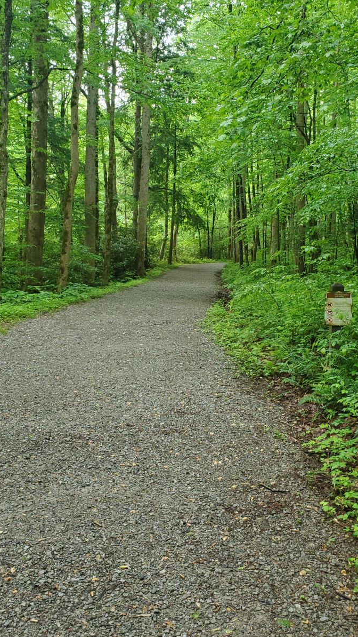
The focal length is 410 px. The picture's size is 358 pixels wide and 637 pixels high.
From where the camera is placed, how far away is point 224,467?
3.41m

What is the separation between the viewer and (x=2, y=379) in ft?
17.1

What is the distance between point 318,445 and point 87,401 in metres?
2.50

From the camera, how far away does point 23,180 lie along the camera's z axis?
1522 cm

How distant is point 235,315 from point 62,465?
20.5 ft

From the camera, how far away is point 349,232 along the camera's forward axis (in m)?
11.6

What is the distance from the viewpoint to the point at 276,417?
436cm

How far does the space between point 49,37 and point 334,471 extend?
41.8 ft

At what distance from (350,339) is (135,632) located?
3920 millimetres

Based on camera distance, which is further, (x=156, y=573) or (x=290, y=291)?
(x=290, y=291)

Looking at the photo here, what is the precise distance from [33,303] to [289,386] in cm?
691

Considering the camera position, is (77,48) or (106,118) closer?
(77,48)

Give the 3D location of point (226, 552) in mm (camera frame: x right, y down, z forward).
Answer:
(283, 1400, 2496)

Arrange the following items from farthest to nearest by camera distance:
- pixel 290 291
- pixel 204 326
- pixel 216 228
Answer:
pixel 216 228, pixel 204 326, pixel 290 291

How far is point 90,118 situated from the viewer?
14488 millimetres

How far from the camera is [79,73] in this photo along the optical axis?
10.7 meters

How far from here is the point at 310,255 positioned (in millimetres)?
9126

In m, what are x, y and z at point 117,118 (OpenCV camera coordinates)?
(-2.46, -7.98, 16.08)

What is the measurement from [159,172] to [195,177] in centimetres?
405

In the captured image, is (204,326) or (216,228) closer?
(204,326)

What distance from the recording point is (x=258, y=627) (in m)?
2.01

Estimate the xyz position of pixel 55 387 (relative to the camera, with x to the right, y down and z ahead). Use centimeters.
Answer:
(-151, 83, 503)

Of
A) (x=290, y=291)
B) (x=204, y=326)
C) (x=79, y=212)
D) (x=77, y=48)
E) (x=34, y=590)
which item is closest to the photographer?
(x=34, y=590)
